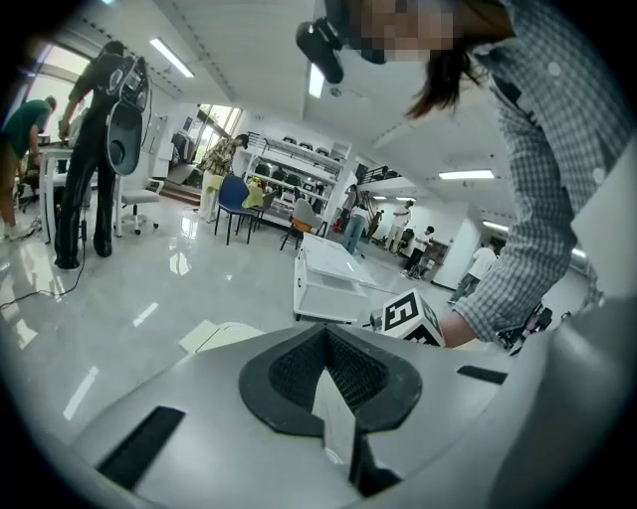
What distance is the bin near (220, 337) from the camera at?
33.0 cm
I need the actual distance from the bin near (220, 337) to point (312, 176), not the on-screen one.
345.6 cm
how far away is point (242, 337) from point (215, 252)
140.8 cm
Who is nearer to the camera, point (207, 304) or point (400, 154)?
Point (207, 304)
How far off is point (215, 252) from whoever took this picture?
140.0 cm
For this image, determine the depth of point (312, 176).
316.7 cm
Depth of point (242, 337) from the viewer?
35.8 cm
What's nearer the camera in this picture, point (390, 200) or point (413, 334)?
Point (413, 334)
